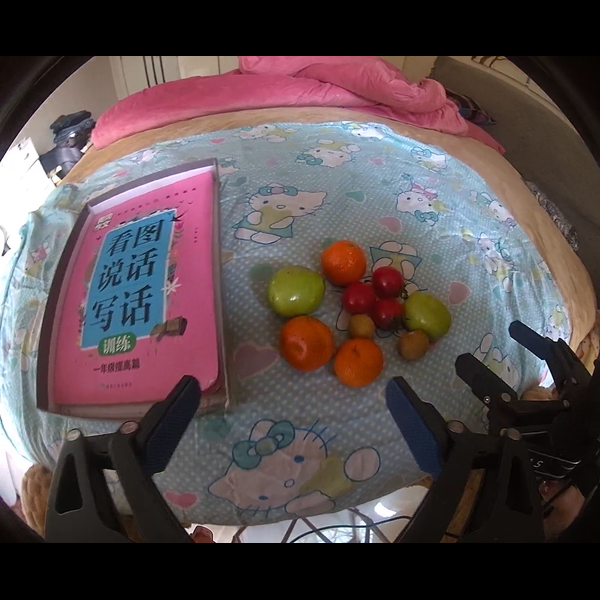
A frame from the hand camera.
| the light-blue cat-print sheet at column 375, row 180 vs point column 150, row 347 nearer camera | Point column 150, row 347. |
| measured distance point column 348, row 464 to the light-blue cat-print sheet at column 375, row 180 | 36.5 centimeters. |
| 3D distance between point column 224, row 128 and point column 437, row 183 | 44.7 centimeters. |
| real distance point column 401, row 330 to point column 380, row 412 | 7.9 centimeters. |
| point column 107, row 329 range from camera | 17.1 centimeters. |
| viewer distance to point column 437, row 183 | 32.1 centimeters. |
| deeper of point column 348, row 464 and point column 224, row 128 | Point column 224, row 128. |
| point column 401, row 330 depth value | 20.0 centimeters. |
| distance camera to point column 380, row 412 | 16.3 centimeters. |
